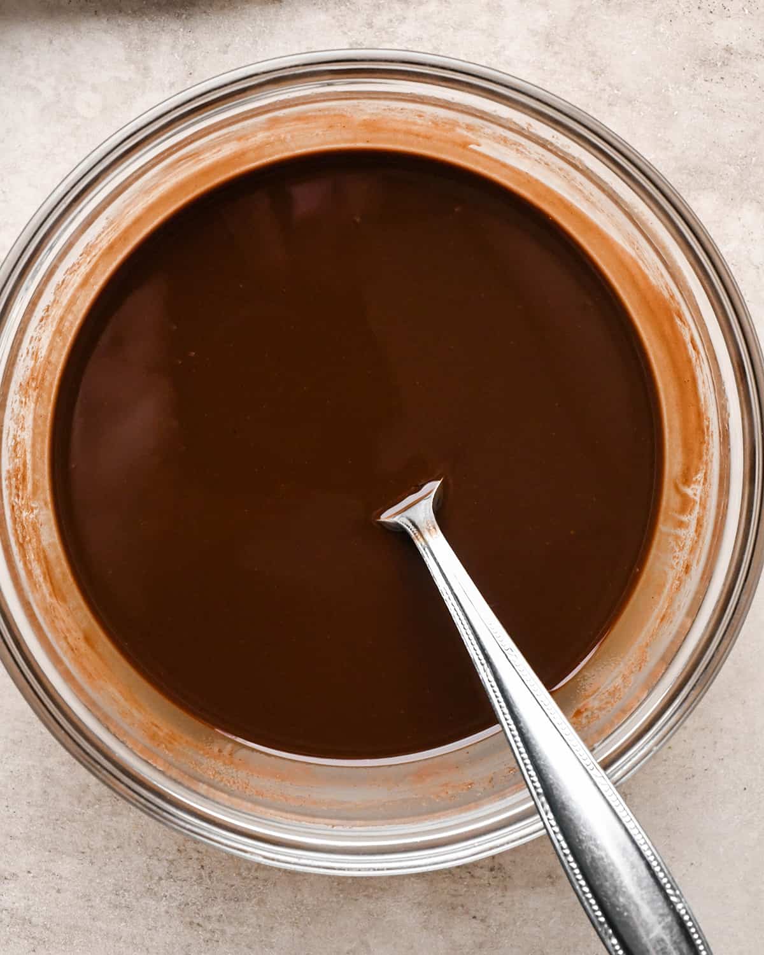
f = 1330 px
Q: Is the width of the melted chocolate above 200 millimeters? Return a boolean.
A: False
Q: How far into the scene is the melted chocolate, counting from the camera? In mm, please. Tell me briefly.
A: The melted chocolate sits 309 millimeters from the camera.
